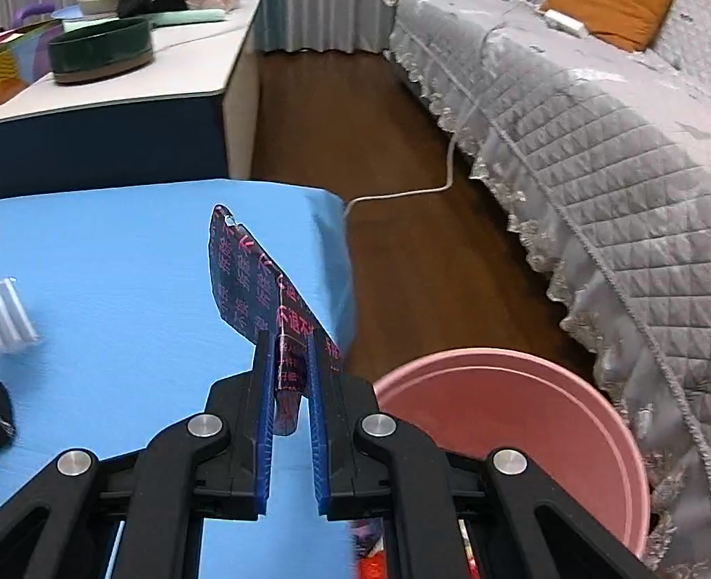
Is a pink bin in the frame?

Yep.

